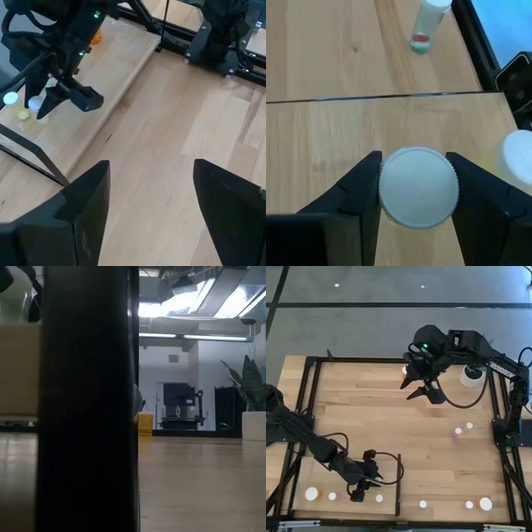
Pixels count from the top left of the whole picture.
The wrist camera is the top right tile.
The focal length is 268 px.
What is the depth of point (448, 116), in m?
0.194
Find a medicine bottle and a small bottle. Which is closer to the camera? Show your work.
Medicine bottle: at (418, 186), depth ≈ 8.6 cm
Small bottle: at (428, 18), depth ≈ 24.1 cm
Compare the depths: 8.6 < 24.1
Answer: medicine bottle
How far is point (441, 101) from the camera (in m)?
0.199
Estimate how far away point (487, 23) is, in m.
1.511
